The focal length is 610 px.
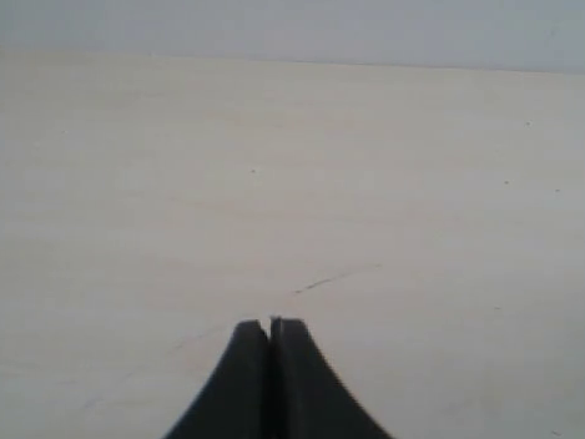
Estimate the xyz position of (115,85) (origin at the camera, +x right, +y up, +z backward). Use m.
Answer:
(-0.187, 0.142, -0.638)

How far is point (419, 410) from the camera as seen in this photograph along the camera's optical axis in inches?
12.95

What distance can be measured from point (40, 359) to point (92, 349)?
29mm

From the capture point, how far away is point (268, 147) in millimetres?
542

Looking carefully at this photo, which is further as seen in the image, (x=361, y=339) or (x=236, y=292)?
(x=236, y=292)

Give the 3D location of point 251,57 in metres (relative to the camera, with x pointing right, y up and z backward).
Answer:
(-0.047, 0.186, -0.700)

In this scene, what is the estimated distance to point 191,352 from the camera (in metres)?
0.353

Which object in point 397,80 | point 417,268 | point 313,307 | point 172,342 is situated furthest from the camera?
point 397,80

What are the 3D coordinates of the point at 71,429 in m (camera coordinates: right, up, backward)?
(-0.112, -0.106, -0.311)

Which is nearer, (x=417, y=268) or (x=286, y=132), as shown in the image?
(x=417, y=268)

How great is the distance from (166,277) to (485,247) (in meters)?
0.222

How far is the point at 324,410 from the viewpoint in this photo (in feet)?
0.274

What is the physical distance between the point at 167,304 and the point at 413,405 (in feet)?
0.515

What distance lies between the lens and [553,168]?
20.74 inches

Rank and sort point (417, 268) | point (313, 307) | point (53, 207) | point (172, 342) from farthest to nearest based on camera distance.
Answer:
point (53, 207)
point (417, 268)
point (313, 307)
point (172, 342)

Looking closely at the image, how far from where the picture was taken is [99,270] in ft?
1.331

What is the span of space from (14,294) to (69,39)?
414 mm

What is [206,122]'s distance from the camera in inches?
22.64

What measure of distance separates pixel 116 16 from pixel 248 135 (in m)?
0.246

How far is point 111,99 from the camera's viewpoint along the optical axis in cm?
61.1

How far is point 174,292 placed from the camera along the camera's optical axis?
1.284 ft

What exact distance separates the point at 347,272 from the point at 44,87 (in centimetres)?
40.4
